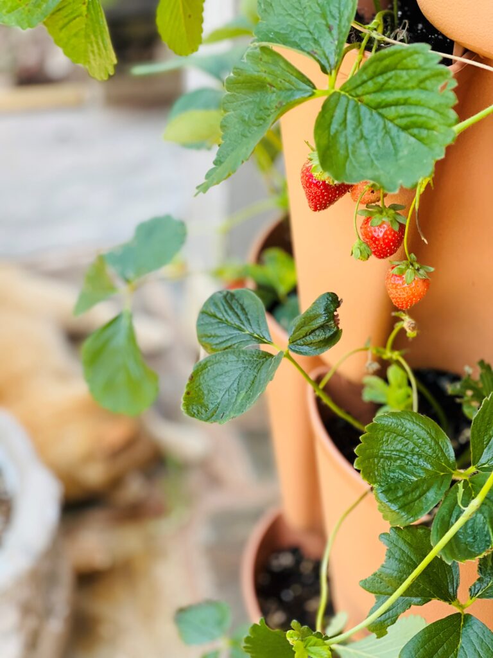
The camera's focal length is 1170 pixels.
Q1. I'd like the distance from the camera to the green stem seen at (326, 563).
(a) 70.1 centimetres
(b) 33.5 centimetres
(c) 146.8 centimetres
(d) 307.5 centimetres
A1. (a) 70.1 centimetres

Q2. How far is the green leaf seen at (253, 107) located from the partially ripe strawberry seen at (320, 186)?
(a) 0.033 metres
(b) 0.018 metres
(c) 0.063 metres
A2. (c) 0.063 metres

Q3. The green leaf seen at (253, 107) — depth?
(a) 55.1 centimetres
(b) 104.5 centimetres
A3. (a) 55.1 centimetres

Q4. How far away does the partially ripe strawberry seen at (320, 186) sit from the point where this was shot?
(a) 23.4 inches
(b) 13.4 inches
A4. (a) 23.4 inches

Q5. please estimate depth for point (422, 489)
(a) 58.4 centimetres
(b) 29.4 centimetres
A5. (a) 58.4 centimetres

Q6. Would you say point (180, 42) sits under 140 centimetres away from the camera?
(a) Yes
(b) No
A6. (a) Yes

